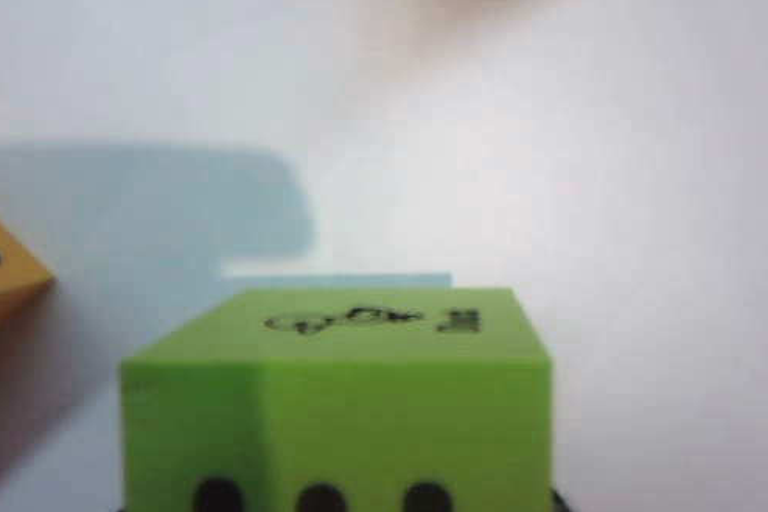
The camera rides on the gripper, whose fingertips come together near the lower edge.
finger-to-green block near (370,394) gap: 22 millimeters
